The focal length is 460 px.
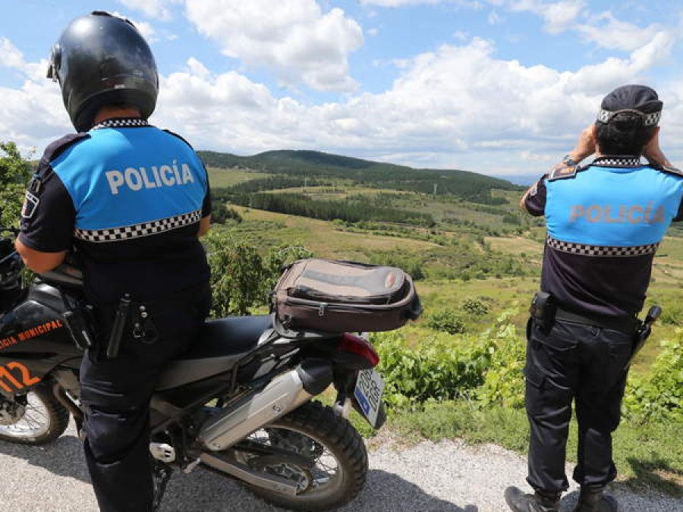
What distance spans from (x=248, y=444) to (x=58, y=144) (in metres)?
2.07

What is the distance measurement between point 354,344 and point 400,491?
4.50 feet

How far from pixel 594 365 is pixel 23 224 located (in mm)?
3185

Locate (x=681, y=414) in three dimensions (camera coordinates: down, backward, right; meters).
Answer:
(1.54, -4.52, 3.29)

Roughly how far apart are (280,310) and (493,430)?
98.7 inches

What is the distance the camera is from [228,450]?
293cm

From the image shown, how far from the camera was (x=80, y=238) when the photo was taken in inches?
84.6

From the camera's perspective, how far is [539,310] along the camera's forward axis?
2840 mm

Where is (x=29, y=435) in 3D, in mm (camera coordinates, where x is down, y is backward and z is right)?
(1430, -3547, -2482)

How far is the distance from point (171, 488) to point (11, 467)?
1272 mm

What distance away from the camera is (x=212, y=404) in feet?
12.0

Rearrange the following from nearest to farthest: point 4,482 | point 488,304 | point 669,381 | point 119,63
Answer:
point 119,63 < point 4,482 < point 669,381 < point 488,304

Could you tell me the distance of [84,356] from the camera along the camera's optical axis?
2430 millimetres

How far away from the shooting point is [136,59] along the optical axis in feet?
7.73

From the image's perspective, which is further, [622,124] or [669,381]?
[669,381]

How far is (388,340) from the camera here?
6.12 metres

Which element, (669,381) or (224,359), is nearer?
(224,359)

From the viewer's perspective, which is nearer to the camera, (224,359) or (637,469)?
(224,359)

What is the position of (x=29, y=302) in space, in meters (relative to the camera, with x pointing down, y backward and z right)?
(0.30, -2.88, -2.01)

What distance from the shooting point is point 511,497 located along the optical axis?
10.3 feet

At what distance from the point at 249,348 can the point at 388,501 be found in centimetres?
151

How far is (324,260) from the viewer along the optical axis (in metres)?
2.82

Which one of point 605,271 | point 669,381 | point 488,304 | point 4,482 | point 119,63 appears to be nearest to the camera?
point 119,63
